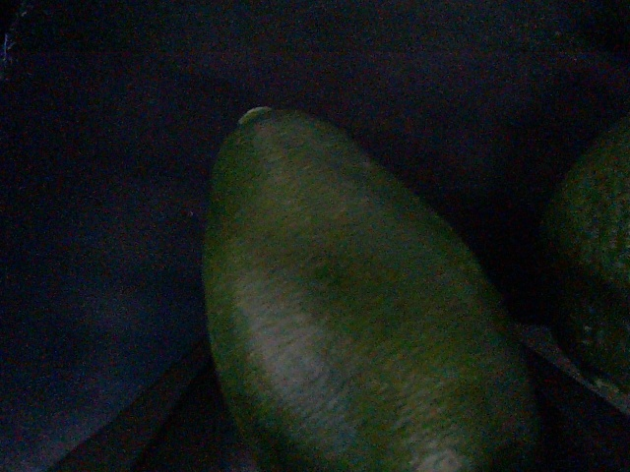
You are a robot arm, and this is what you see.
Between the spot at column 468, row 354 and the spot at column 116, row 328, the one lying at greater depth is the spot at column 116, row 328.
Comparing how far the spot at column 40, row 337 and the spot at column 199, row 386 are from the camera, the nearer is the spot at column 199, row 386.
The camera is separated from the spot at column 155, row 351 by 0.11m.
